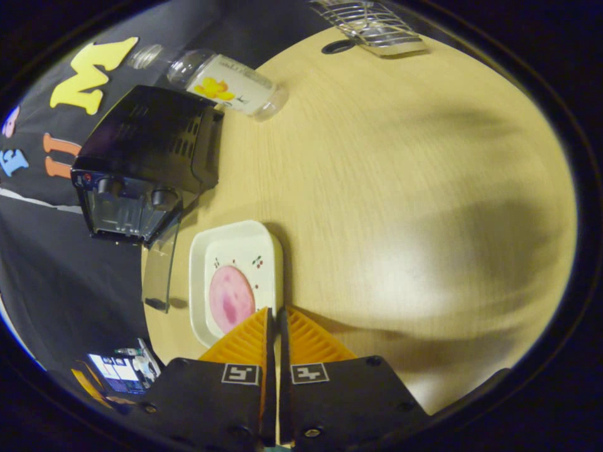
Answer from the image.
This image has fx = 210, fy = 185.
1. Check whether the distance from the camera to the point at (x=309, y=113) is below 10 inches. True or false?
true
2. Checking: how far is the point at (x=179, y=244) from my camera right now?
I'd say 13 inches.
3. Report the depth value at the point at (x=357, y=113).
It's 5 inches away.
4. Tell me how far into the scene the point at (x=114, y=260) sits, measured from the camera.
The camera is 30 inches from the point at (x=114, y=260).
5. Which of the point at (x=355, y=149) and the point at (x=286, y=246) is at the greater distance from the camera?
Farther: the point at (x=286, y=246)
